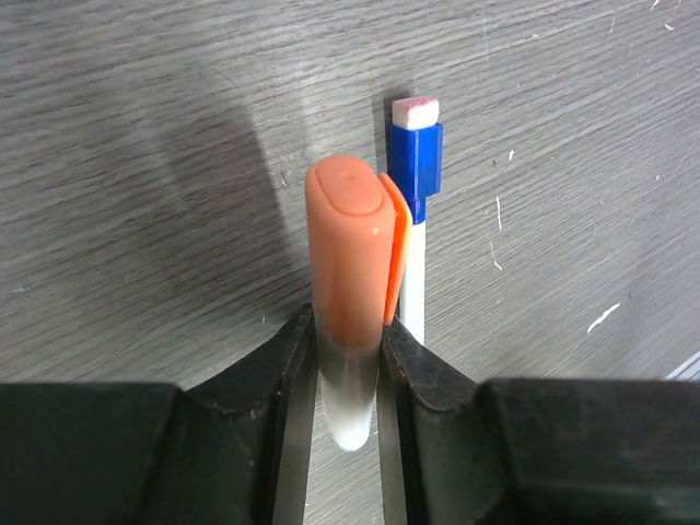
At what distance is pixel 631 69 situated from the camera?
0.18 m

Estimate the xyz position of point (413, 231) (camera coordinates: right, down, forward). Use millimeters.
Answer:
(22, -11, 146)

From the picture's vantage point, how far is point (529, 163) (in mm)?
175

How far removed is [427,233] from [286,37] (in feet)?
0.28

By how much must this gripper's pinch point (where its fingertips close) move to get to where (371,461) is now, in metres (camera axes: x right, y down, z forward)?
(0.013, 0.081, 0.062)

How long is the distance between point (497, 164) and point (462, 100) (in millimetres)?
33

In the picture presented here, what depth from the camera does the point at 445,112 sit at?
0.468ft

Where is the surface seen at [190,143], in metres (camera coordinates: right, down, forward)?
(-0.040, -0.030, 0.108)

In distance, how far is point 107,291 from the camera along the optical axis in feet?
0.37

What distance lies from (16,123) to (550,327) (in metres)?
0.25

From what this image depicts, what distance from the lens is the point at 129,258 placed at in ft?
0.37

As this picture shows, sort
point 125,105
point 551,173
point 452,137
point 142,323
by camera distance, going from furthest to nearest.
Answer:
point 551,173 → point 452,137 → point 142,323 → point 125,105

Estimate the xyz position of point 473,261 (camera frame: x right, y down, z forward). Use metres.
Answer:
(0.053, -0.001, 0.184)

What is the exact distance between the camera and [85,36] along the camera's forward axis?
8.8 cm

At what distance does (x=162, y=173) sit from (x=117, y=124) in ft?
0.05

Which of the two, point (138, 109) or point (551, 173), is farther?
point (551, 173)

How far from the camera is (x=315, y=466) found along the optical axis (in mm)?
191

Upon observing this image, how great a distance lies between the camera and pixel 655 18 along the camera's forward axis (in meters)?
0.17

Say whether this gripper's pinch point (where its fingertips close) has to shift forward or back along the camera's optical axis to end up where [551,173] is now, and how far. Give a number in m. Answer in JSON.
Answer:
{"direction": "forward", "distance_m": 0.035}

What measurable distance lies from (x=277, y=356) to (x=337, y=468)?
0.13m

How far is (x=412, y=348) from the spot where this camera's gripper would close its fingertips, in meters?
0.05

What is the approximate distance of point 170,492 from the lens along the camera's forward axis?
1.43 inches

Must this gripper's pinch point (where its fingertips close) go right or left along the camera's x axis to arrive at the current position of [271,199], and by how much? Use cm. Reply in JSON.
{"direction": "left", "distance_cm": 2.1}

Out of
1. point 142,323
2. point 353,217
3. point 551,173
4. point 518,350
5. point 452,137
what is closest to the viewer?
point 353,217

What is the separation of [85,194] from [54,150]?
0.037 feet

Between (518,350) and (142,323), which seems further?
(518,350)
